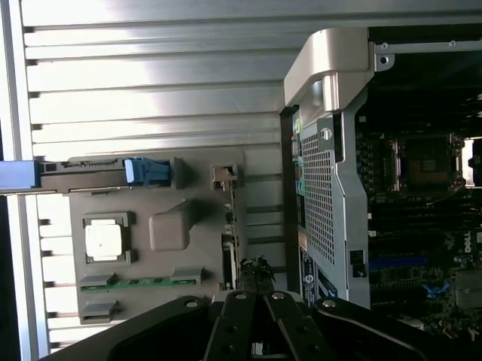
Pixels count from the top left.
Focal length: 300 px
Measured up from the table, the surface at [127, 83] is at 0.0 cm.
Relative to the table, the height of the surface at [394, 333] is 29.2 cm.
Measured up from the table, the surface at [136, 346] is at 29.3 cm.
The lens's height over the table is 37.4 cm.
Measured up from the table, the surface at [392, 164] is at 1.5 cm.
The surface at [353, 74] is 16.5 cm above the table.
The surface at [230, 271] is 8.0 cm above the table.
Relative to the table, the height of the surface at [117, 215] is 1.9 cm.
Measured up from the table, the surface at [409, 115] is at 1.6 cm.
